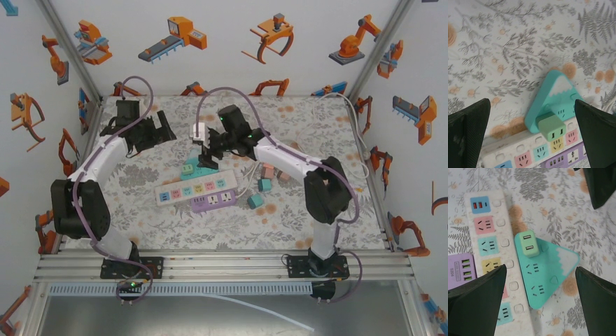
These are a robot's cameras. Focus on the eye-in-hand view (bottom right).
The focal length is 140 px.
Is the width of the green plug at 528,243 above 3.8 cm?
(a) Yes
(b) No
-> (b)
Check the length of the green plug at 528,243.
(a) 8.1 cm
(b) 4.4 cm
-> (b)
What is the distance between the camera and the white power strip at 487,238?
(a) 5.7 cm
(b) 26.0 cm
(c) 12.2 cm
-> (b)
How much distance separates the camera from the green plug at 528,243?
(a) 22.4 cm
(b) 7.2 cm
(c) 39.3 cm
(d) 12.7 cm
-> (a)
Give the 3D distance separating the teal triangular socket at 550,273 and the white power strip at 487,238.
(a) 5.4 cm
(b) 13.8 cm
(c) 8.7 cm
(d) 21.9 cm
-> (b)
